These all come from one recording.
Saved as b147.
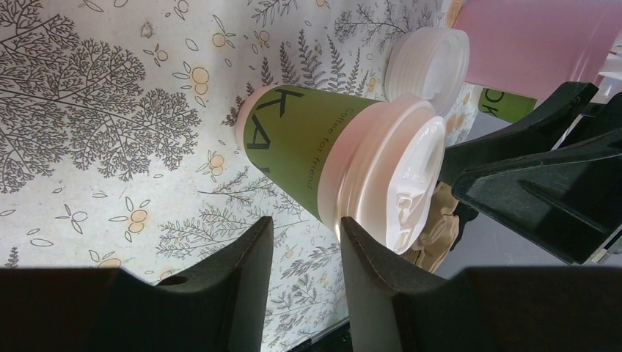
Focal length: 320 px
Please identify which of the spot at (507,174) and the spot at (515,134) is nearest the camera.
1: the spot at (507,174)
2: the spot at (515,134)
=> 1
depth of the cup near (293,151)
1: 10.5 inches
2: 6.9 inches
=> 2
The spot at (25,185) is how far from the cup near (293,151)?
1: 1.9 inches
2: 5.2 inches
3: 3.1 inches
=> 2
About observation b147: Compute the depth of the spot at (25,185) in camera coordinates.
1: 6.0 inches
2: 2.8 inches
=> 1
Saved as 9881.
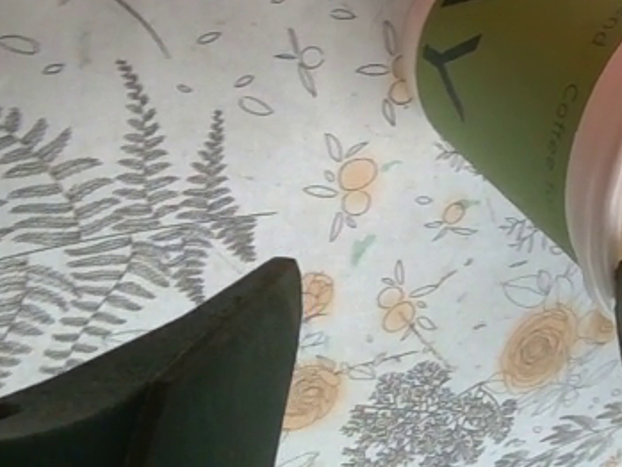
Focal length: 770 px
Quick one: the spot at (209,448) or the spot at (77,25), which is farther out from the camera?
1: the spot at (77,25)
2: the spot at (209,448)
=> 1
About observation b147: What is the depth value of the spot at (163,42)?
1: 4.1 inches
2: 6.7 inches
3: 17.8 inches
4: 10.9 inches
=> 2
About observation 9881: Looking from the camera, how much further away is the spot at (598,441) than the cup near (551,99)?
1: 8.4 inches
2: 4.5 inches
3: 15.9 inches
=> 1
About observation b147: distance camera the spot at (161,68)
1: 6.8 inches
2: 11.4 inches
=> 1
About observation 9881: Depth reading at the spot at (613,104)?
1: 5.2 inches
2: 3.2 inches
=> 1
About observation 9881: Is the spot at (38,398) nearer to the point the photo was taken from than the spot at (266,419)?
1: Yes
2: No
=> 1
